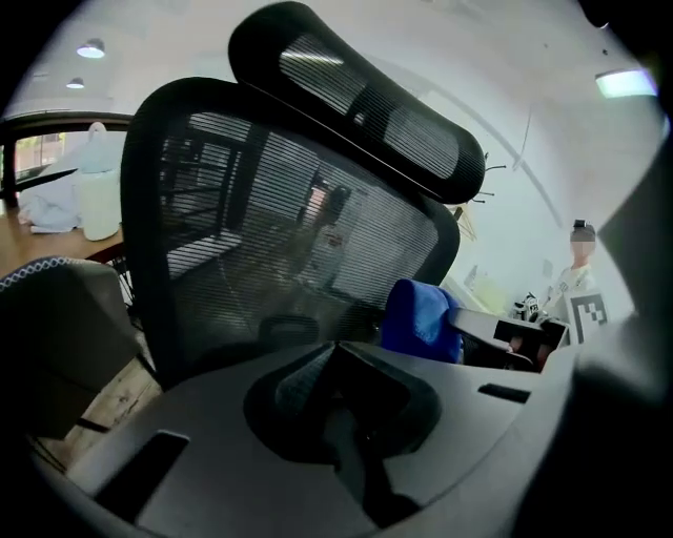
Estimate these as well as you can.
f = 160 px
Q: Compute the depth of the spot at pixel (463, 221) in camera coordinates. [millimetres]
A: The depth is 947 millimetres.
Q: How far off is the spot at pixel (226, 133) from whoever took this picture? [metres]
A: Roughly 0.113 metres from the viewpoint.
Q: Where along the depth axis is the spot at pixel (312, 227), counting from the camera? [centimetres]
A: The spot at pixel (312, 227) sits about 18.7 centimetres away.
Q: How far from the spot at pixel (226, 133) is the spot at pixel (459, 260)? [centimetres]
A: About 172.4 centimetres.
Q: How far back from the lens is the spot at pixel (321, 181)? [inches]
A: 6.8 inches.
